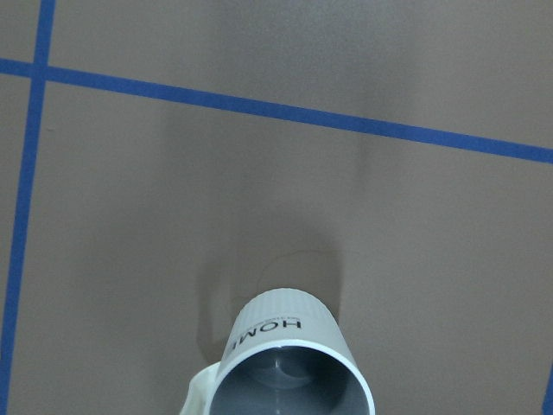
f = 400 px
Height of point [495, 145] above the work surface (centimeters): 0.0
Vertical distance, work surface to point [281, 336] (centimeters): 9.2
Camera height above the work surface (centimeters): 28.1
